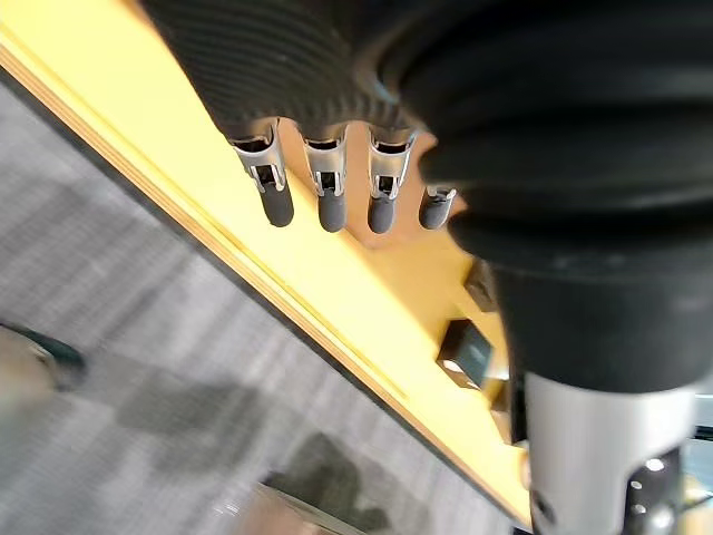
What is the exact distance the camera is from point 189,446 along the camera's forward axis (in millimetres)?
552

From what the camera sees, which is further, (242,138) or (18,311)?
(18,311)

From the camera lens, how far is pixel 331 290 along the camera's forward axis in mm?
524

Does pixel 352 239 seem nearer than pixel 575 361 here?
No

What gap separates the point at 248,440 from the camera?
61.3 centimetres

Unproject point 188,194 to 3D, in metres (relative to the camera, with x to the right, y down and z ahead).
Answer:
(-0.216, -0.103, 0.409)

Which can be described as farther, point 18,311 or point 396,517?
point 396,517

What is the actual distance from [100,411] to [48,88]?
0.415 m

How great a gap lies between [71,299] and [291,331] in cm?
34.9

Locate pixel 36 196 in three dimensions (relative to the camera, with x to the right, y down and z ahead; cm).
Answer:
(-46.2, -11.5, 46.6)

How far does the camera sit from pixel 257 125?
9.8cm

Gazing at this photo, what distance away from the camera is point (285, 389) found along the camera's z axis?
671mm

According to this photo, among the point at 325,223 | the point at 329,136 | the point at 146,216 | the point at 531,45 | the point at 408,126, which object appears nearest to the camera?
the point at 531,45

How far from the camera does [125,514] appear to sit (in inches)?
19.13

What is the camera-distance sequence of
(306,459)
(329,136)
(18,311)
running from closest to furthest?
1. (329,136)
2. (18,311)
3. (306,459)

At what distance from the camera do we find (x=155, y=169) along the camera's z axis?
39.0 centimetres

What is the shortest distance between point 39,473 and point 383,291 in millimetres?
538

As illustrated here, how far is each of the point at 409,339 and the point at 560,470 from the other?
22.69 inches

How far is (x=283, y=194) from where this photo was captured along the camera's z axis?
15.2 centimetres

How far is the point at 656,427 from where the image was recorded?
0.142ft

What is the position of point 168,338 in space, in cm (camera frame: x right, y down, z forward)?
(-32.3, 9.7, 54.9)

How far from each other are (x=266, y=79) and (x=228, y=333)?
0.602m

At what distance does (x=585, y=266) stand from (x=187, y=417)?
0.646m
